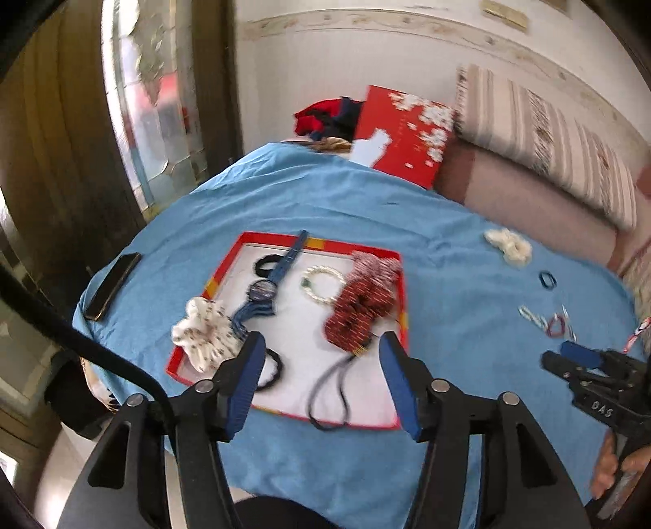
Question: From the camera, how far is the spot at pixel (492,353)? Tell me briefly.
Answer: 0.296 m.

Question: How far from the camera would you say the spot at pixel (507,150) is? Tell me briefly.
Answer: 0.449 m or so.

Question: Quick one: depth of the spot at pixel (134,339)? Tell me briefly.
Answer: Maybe 0.279 m.

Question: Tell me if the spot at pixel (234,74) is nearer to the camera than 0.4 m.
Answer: No.

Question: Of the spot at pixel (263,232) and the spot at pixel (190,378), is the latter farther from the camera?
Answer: No.

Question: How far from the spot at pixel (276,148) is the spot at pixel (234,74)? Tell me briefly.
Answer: My estimate is 0.565 m.

